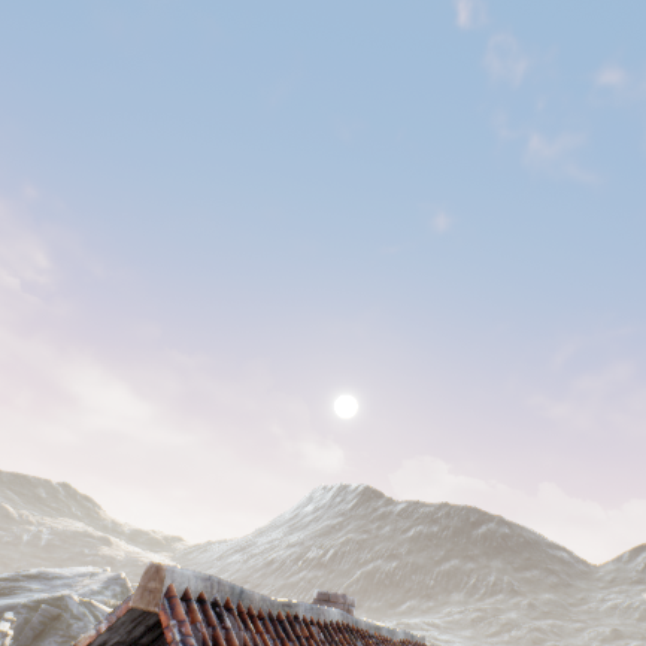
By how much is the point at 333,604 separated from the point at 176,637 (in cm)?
459

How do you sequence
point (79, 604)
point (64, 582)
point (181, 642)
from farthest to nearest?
point (64, 582) → point (79, 604) → point (181, 642)

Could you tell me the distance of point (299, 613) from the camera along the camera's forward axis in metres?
4.84

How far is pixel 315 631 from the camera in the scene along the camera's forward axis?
16.1 ft

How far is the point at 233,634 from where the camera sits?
348 centimetres

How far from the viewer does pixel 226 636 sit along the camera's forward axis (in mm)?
3446

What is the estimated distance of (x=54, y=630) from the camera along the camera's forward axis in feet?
87.4

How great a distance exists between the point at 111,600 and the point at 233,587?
38101 millimetres

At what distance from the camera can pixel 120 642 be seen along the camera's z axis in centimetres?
345

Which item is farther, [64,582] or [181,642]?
[64,582]

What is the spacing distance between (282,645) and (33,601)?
33.9m

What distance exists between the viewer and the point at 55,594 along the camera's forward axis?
31.6 m

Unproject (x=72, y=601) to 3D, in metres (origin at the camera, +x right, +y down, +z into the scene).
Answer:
(-15.91, 17.82, 28.15)

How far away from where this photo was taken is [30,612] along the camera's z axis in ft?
91.6

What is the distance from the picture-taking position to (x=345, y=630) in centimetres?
562

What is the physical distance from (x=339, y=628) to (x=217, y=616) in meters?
2.63

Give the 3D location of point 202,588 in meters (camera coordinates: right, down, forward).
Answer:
(-0.98, 2.17, 3.61)

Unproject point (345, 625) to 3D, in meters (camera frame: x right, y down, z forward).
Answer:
(0.29, 3.92, 5.67)

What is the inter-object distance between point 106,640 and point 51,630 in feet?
105

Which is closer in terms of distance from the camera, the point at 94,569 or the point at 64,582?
the point at 64,582

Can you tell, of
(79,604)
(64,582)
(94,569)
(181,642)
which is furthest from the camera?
(94,569)

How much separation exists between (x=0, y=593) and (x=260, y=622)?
134ft
